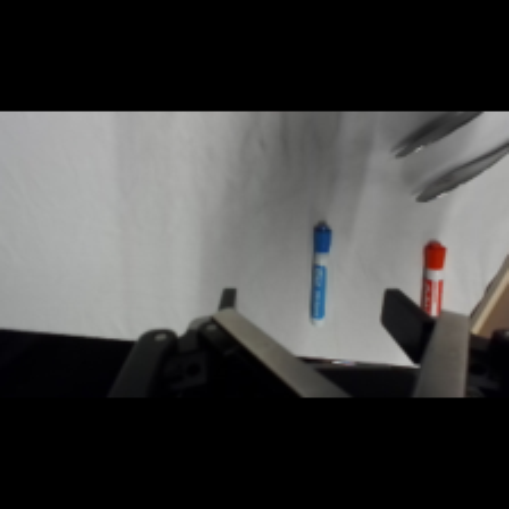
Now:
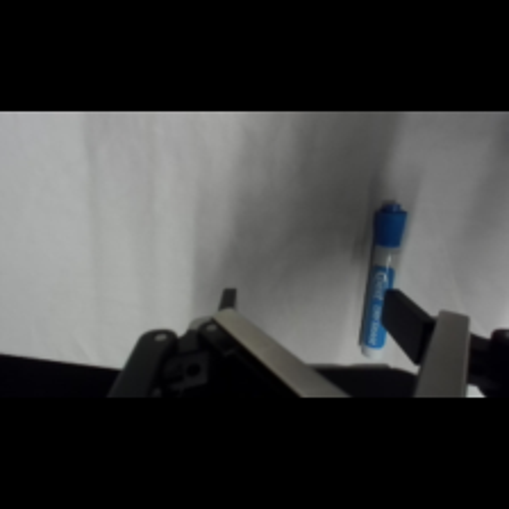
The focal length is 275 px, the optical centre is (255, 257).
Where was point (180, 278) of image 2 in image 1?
[187, 276]
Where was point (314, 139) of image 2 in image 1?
[271, 186]
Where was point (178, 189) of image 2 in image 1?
[185, 218]
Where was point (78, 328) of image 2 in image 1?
[115, 313]
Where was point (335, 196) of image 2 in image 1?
[287, 221]
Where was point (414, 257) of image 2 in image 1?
[340, 259]
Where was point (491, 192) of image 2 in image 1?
[384, 217]
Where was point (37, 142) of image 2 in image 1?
[91, 189]
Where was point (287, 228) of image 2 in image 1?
[257, 241]
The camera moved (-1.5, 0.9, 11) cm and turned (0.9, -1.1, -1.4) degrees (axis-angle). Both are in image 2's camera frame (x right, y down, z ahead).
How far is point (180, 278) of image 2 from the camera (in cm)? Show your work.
In image 1: (187, 276)
Lens distortion: small
With the camera's turn undone = (187, 276) rotated by (-0.9, 1.1, 1.4) degrees = (192, 279)
Parallax in x = 192 − 180 = 12 px
Pixels from centre = 192 − 255 = -63 px
Depth = (focal length × move right − pixels from centre × move ahead) / parallax = (275 × (-1.5) − (-63) × 11) / 12 = (-412.5 − (-693)) / 12 = 280.5 / 12 = 23.4 cm
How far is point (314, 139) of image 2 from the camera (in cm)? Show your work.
In image 1: (271, 186)
Lens distortion: small
With the camera's turn undone = (271, 186) rotated by (-0.9, 1.1, 1.4) degrees = (278, 191)
Parallax in y = 191 − 139 = 52 px
Pixels from centre = 191 − 257 = -66 px
Depth = (focal length × move down − pixels from centre × move ahead) / parallax = (275 × 0.9 − (-66) × 11) / 52 = (247.5 − (-726)) / 52 = 973.5 / 52 = 18.7 cm
